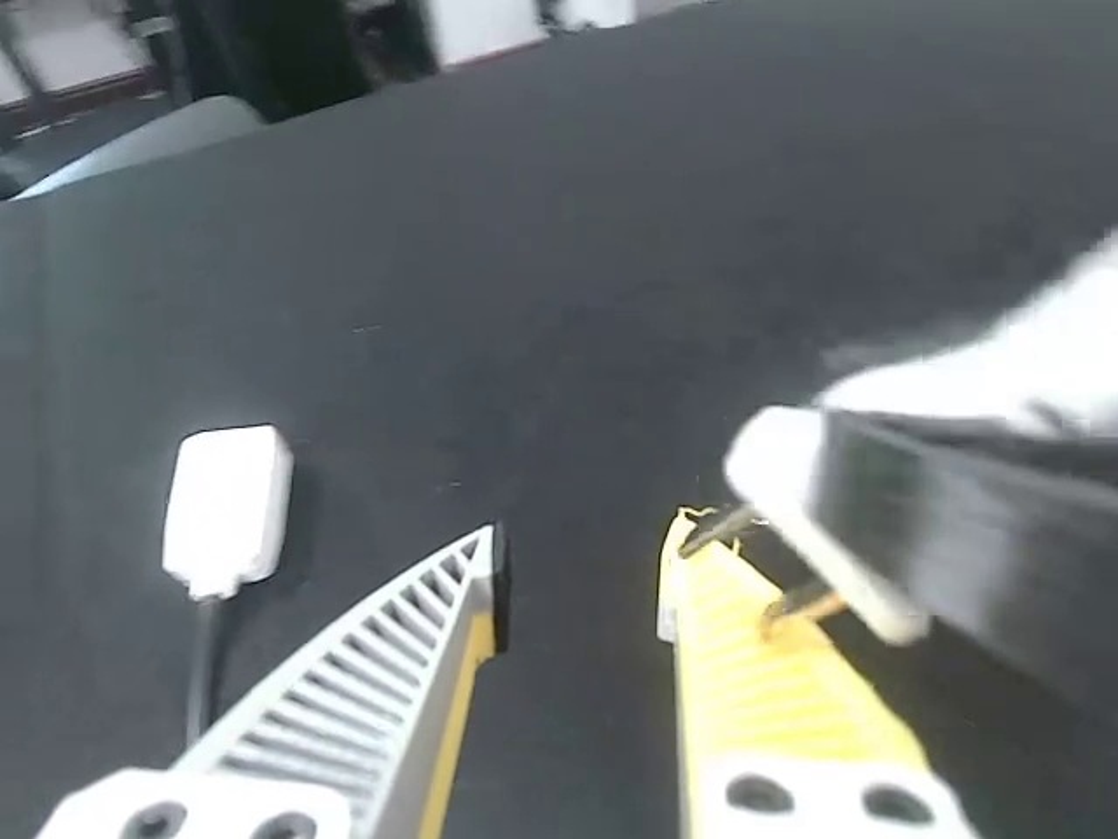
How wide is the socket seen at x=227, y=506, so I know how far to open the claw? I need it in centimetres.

3.9 cm.

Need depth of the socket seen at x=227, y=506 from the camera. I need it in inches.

10.1 in.

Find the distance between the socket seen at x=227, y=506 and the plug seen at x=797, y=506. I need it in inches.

8.4 in.

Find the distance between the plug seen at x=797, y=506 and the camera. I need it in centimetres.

9.1 cm.

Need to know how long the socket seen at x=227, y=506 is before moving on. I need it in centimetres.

5.9 cm.

